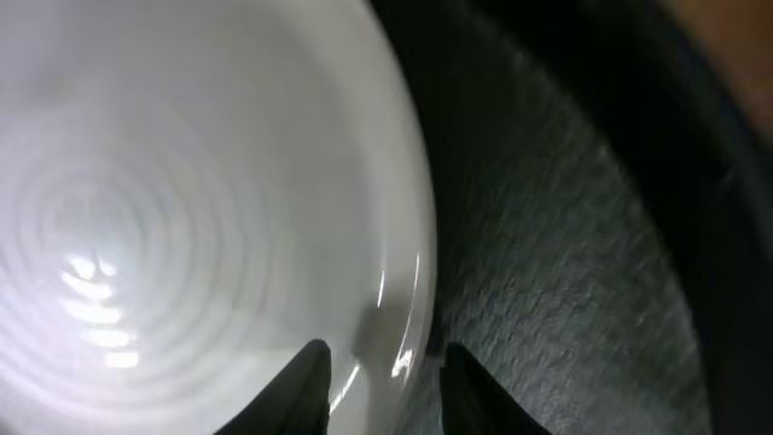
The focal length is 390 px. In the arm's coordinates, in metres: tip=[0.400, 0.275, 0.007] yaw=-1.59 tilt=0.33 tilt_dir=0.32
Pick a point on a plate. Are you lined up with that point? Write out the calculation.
Plate: pixel (181, 181)
Spot straight below the gripper: (388, 336)
Offset right in the image ≈ -0.061 m
Offset up in the image ≈ 0.042 m
Image right, in the arm's axes = (cos(yaw), sin(yaw)) = (cos(-1.59), sin(-1.59)) = (-0.019, -1.000)
Image up, in the arm's axes = (-sin(yaw), cos(yaw)) = (1.000, -0.019)
Move = offset right × image right + offset up × image up = -0.061 × (-0.019, -1.000) + 0.042 × (1.000, -0.019) = (0.043, 0.060) m
New position = tip + move = (0.400, 0.275) + (0.043, 0.060) = (0.443, 0.335) m
Distance to move = √(0.043² + 0.060²) = 0.074 m
Lined up (within 0.02 m)? 0.074 ≥ 0.02, so no
